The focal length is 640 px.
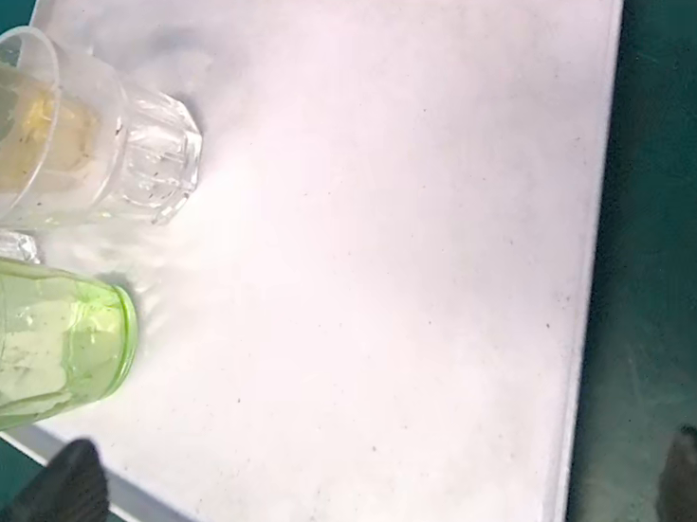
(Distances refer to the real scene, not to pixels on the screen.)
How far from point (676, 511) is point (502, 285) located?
14.7 centimetres

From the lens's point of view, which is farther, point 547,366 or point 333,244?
point 333,244

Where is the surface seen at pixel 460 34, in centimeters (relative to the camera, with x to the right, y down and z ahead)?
(4.8, -9.1, 25.8)

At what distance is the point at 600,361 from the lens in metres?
0.226

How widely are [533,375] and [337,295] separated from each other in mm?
87

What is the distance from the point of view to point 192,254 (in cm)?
33.2

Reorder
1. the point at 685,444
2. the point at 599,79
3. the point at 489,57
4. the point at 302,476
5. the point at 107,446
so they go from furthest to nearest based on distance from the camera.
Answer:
the point at 107,446, the point at 302,476, the point at 489,57, the point at 599,79, the point at 685,444

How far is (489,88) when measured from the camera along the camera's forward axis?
0.250m

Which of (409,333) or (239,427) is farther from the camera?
(239,427)

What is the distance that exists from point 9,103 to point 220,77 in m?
0.101

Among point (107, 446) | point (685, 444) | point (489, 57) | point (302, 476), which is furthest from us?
point (107, 446)

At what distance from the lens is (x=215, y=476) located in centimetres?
31.1

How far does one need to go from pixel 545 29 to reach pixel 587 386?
12.3 centimetres

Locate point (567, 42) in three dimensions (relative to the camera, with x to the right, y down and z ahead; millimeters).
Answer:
(85, -79, 233)

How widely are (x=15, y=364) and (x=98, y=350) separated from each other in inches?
1.64

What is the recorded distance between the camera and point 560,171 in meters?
0.233

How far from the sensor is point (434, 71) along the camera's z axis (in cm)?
26.4

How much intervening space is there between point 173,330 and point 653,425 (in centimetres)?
21.9

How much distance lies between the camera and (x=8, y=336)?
0.934 ft

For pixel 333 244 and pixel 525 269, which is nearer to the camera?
pixel 525 269

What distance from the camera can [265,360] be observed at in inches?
11.86

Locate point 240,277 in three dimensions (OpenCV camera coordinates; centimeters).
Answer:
(-5.1, 0.4, 31.3)

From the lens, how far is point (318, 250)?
0.953 ft
